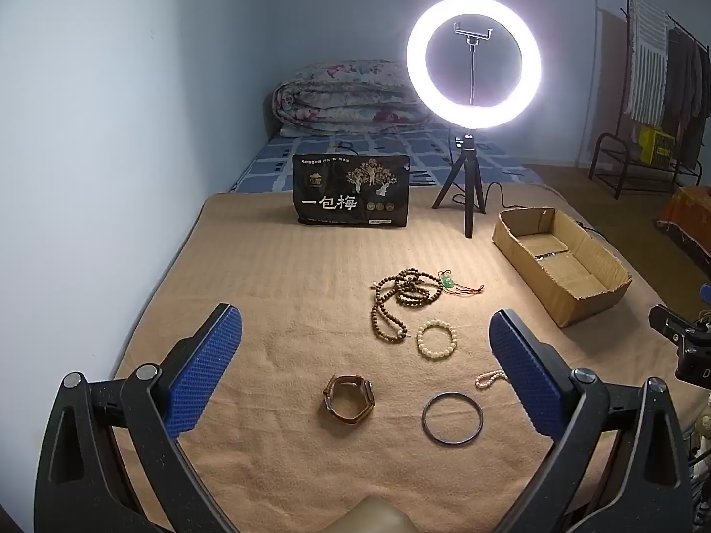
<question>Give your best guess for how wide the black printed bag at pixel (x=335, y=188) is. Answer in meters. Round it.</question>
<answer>The estimated width of the black printed bag at pixel (x=335, y=188) is 0.14 m.</answer>
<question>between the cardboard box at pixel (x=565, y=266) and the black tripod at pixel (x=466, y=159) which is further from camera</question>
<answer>Of the cardboard box at pixel (x=565, y=266) and the black tripod at pixel (x=466, y=159), the one with the larger depth is the black tripod.</answer>
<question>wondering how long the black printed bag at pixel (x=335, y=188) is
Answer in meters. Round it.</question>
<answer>In the real world, the longest dimension of the black printed bag at pixel (x=335, y=188) is about 0.24 m.</answer>
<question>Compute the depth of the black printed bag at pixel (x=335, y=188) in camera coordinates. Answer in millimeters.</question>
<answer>The z-distance from the camera to the black printed bag at pixel (x=335, y=188) is 614 mm.</answer>
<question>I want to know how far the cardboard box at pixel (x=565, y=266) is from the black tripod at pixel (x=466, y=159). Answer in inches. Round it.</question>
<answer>distance from the cardboard box at pixel (x=565, y=266) to the black tripod at pixel (x=466, y=159) is roughly 12 in</answer>
